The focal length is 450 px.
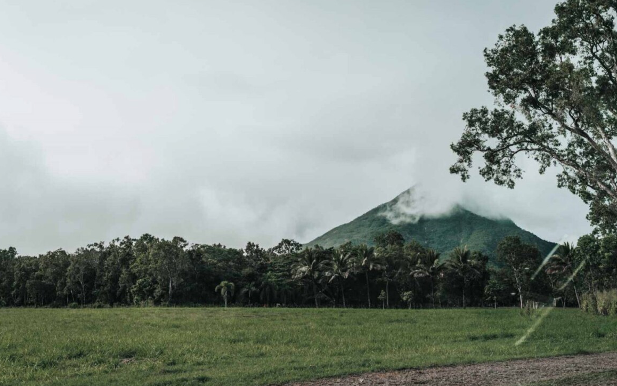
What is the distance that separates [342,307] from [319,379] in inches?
2013

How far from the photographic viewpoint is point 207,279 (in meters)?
72.4

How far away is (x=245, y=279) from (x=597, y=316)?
178 ft

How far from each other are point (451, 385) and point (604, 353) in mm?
7915

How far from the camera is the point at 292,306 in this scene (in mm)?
70054

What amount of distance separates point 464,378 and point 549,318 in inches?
950

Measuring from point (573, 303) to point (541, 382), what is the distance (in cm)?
8220

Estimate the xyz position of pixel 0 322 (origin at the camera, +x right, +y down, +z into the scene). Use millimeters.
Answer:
(-19988, 8377, 29275)

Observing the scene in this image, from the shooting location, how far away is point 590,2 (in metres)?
21.4

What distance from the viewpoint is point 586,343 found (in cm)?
1640

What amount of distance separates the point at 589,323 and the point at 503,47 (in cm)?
1511

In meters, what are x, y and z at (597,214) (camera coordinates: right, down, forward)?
(17.21, 1.29, 27.05)

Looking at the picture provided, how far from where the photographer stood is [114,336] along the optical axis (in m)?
19.7

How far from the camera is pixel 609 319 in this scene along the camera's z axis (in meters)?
26.2

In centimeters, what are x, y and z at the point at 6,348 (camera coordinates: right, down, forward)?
(-1079, 556, 1612)

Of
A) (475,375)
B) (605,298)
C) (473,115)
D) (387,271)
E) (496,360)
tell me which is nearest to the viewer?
(475,375)

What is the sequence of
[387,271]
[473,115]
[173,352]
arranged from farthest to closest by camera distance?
[387,271] → [473,115] → [173,352]

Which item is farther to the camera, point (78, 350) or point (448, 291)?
point (448, 291)

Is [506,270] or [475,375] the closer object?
[475,375]

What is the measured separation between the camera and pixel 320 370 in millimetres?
11511

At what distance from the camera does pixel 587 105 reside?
2146 centimetres

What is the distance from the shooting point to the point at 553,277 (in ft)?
241
